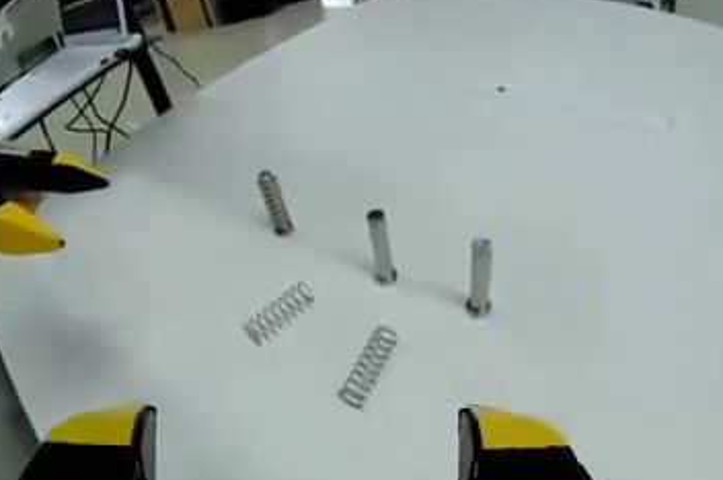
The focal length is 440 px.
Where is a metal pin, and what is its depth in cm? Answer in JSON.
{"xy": [385, 271], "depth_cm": 29.4}
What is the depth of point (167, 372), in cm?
28.6
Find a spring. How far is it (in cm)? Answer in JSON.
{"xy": [296, 298], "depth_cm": 31.0}
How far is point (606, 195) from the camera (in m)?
0.30
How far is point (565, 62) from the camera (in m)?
0.50
